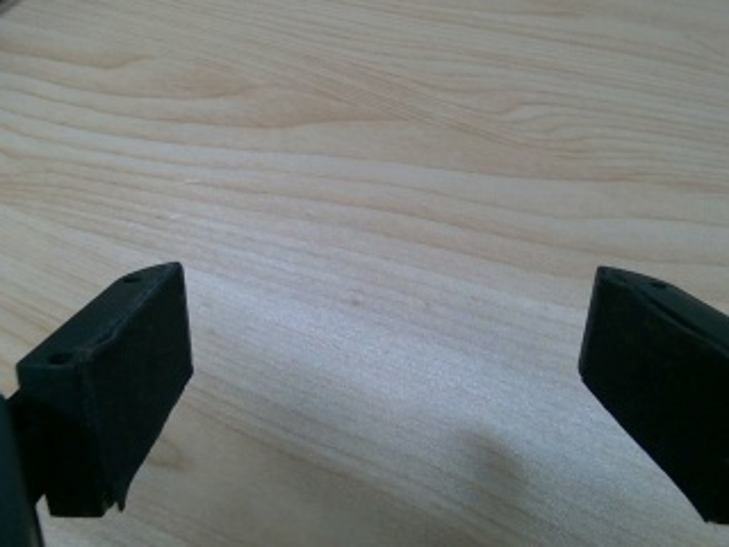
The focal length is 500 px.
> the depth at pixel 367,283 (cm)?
14 cm
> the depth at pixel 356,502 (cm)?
11 cm
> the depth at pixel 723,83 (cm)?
20 cm
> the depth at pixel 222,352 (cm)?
13 cm
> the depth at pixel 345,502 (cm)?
11 cm
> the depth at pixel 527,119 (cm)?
18 cm
